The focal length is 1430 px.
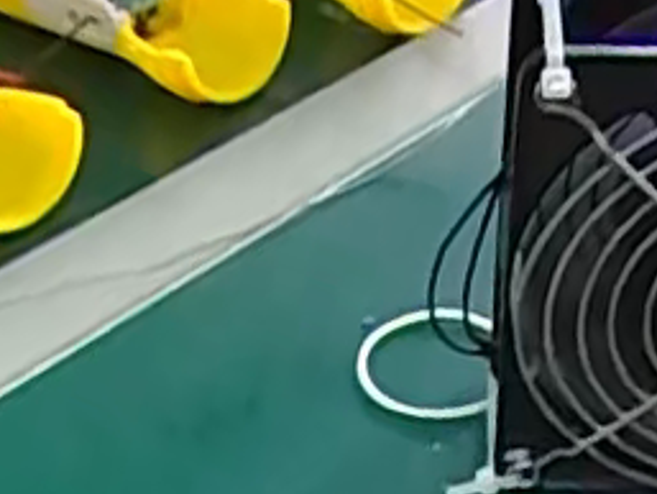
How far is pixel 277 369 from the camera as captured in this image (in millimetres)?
379

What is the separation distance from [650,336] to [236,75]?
0.21 m

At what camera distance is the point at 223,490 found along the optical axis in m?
0.35

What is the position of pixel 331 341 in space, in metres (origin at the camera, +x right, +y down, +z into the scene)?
(0.001, 0.025, 0.386)

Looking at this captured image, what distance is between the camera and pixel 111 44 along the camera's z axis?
48.7 centimetres

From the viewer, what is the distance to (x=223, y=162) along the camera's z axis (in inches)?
17.46

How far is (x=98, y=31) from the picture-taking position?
48.7 centimetres

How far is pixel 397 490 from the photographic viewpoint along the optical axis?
0.35 metres

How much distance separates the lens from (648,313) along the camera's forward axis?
297 mm

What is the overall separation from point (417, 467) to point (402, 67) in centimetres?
17.7

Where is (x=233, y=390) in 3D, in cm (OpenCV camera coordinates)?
(-2.4, 3.7, 37.6)

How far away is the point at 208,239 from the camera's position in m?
0.42

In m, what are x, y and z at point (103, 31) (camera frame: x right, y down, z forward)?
(-0.074, -0.071, 0.485)

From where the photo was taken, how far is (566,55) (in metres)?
0.26
